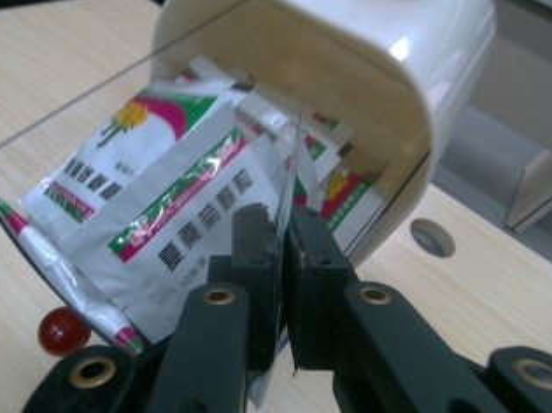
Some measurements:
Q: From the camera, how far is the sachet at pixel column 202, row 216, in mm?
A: 122
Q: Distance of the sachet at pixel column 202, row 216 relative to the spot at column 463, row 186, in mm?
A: 1682
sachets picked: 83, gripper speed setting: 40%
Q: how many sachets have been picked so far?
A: 83 sachets
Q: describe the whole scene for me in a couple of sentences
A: A white container with a tan inside lies tipped on a light wood-grain surface, holding a bunch of silver packets with green and pink printing. Dark gripper fingers come in from the bottom of the frame and seem to be holding a thin packet edge-on. A shiny red ball sits on the left and there's a round hole in the table on the right.
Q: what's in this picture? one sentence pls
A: A dark robot gripper is reaching over an open white container filled with silver, green and pink sachets on a light wood table.
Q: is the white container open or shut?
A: It's open, with its contents showing.
